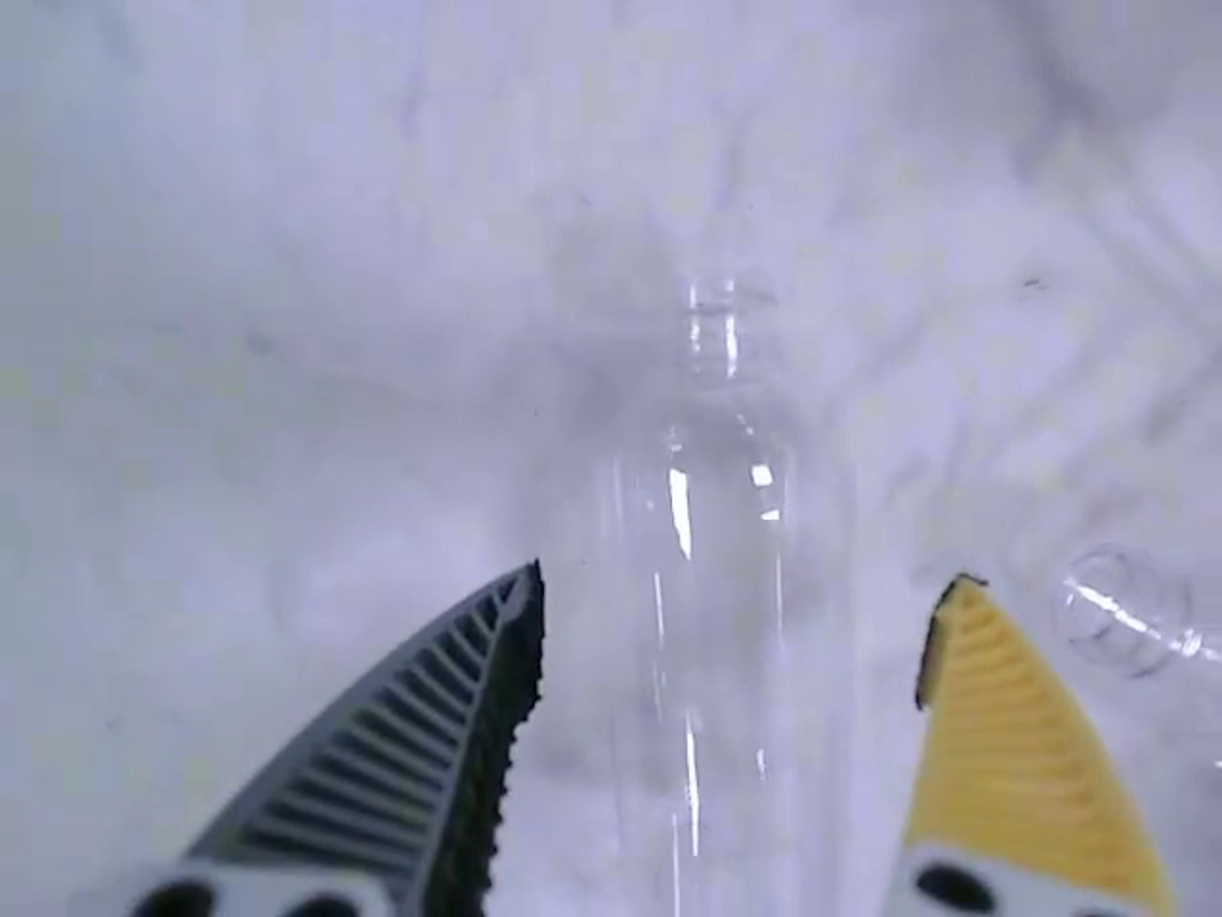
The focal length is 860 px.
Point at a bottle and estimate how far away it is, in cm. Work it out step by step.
Location: (728, 639)
Opposite edges: (604, 600), (836, 593)
Size in pixels = sqrt((836 - 604)^2 + (600 - 593)^2) = 232 px
True size ≈ 4.5 cm
Distance from the camera = focal length * true size / size in pixels = 860 * 4.5 / 232 = 16.7 cm
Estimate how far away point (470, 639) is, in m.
0.116
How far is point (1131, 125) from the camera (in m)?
0.145
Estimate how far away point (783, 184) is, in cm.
14.7
